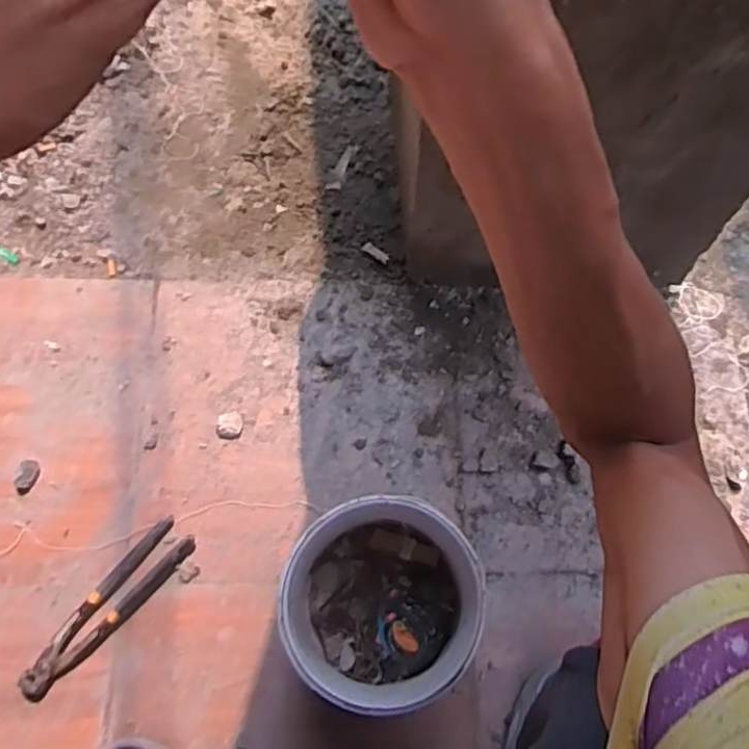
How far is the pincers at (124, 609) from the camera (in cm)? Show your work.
Edges: (189, 535), (29, 701)
Actual size: about 25.7 cm
Size in pixels = sqrt((189 - 29)^2 + (701 - 535)^2) = 231 px
Focal length: about 660 px
Distance from the camera = focal length * actual size / size in pixels = 660 * 25.7 / 231 = 73.4 cm
